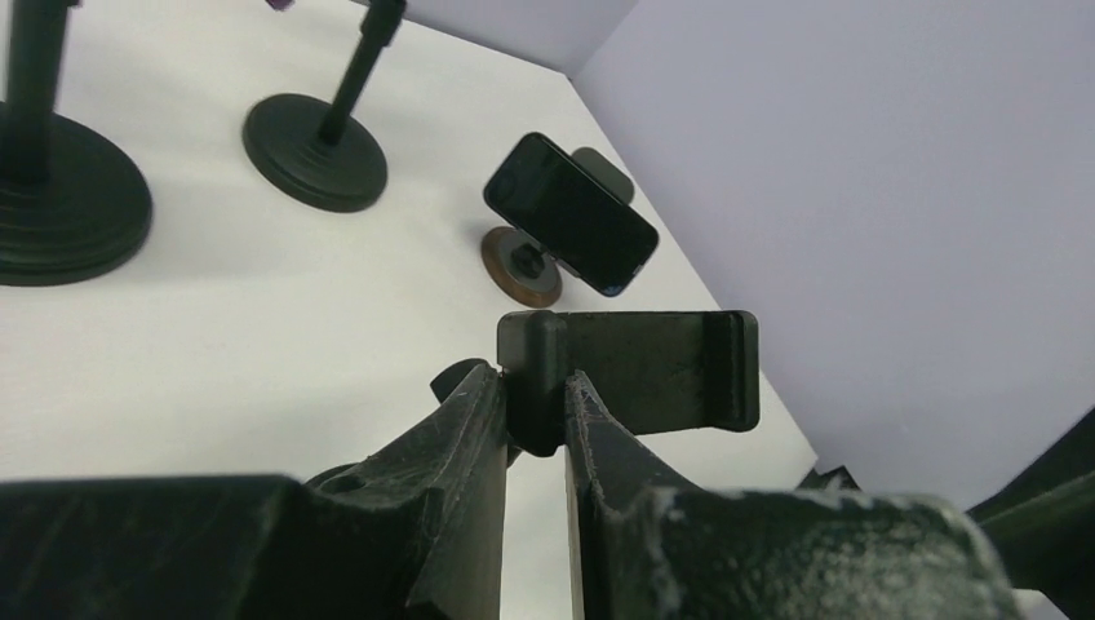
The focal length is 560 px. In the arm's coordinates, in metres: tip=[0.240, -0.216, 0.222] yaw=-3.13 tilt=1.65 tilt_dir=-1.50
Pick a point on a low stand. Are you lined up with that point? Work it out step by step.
Low stand: pixel (522, 268)
Spot straight below the gripper: (537, 378)
Error right in the image ≈ 0.115 m (measured in the arm's xy plane; from this camera angle, the point appears left of the landing spot)
Error up in the image ≈ 0.311 m
Image right, in the arm's axes = (cos(yaw), sin(yaw)) = (cos(-3.13), sin(-3.13)) = (-1.000, -0.012)
Image up, in the arm's axes = (-sin(yaw), cos(yaw)) = (0.012, -1.000)
Move = error right · image right + error up · image up = 0.115 · (-1.000, -0.012) + 0.311 · (0.012, -1.000) = (-0.111, -0.312) m
New position = tip + move = (0.240, -0.216) + (-0.111, -0.312) = (0.129, -0.528) m
Length of the move = √((-0.111)² + (-0.312)²) = 0.331 m
Lined up (within 0.02 m)? 0.331 ≥ 0.02, so no
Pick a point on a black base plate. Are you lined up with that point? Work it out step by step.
Black base plate: pixel (74, 220)
Spot straight below the gripper: (537, 378)
Error right in the image ≈ -0.164 m
Error up in the image ≈ 0.145 m
Image right, in the arm's axes = (cos(yaw), sin(yaw)) = (cos(-3.13), sin(-3.13)) = (-1.000, -0.012)
Image up, in the arm's axes = (-sin(yaw), cos(yaw)) = (0.012, -1.000)
Move = error right · image right + error up · image up = -0.164 · (-1.000, -0.012) + 0.145 · (0.012, -1.000) = (0.166, -0.143) m
New position = tip + move = (0.240, -0.216) + (0.166, -0.143) = (0.406, -0.359) m
Length of the move = √(0.166² + (-0.143)²) = 0.219 m
Lined up (within 0.02 m)? 0.219 ≥ 0.02, so no
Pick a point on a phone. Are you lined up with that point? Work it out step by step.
Phone: pixel (541, 193)
Spot straight below the gripper: (537, 378)
Error right in the image ≈ 0.080 m
Error up in the image ≈ 0.309 m
Image right, in the arm's axes = (cos(yaw), sin(yaw)) = (cos(-3.13), sin(-3.13)) = (-1.000, -0.012)
Image up, in the arm's axes = (-sin(yaw), cos(yaw)) = (0.012, -1.000)
Move = error right · image right + error up · image up = 0.080 · (-1.000, -0.012) + 0.309 · (0.012, -1.000) = (-0.076, -0.310) m
New position = tip + move = (0.240, -0.216) + (-0.076, -0.310) = (0.164, -0.526) m
Length of the move = √((-0.076)² + (-0.310)²) = 0.319 m
Lined up (within 0.02 m)? 0.319 ≥ 0.02, so no
